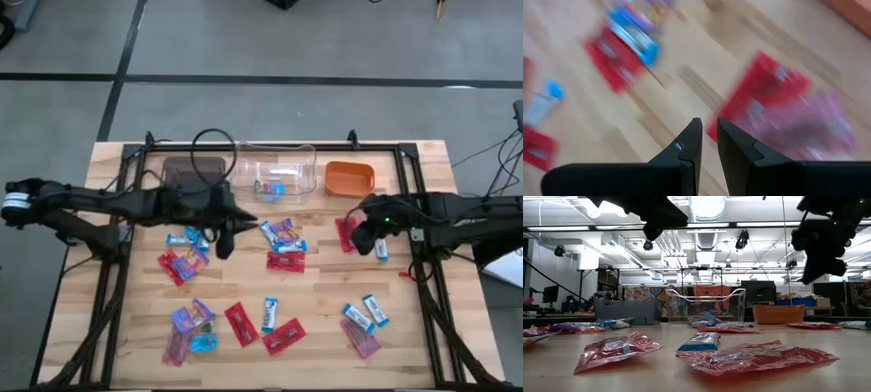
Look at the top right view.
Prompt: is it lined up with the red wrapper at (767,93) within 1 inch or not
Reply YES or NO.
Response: NO

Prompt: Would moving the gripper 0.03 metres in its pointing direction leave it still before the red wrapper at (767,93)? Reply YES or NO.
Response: YES

